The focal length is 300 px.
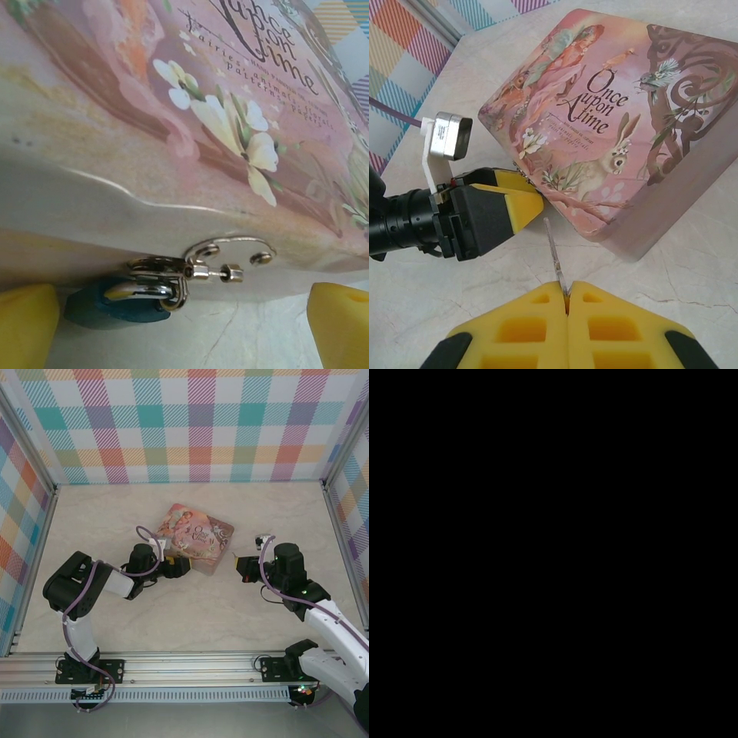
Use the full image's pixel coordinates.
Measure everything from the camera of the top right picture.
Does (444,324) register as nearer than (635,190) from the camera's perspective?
No

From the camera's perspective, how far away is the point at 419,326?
0.392 m

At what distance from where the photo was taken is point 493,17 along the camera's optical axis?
0.722 meters

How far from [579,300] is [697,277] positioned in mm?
197

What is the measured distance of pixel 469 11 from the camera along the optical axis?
0.737m

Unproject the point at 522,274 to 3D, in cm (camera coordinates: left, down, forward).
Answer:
(3.3, 9.9, 33.6)

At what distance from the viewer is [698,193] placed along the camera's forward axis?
0.256 m

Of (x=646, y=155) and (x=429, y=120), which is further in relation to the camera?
(x=429, y=120)

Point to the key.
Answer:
[554,254]

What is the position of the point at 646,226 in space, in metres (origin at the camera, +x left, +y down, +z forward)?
(-0.074, 0.033, 0.238)

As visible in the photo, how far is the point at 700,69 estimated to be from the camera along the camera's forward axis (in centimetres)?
22.0

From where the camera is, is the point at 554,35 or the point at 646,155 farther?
the point at 554,35

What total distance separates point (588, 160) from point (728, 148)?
0.375ft

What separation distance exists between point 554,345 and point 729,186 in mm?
248

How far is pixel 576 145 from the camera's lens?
25.5cm

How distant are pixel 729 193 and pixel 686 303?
0.099m

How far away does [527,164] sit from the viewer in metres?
0.281

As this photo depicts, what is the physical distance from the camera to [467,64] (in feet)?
2.265
